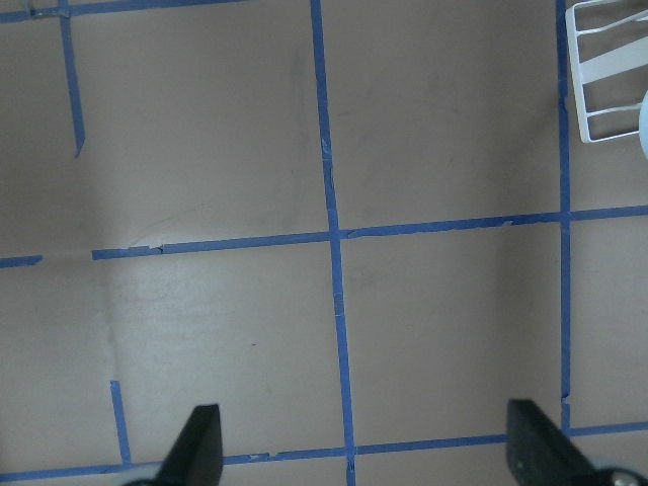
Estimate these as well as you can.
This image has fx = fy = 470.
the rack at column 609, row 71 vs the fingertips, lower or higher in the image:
higher
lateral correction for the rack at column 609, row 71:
right
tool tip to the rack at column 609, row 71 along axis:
26 cm
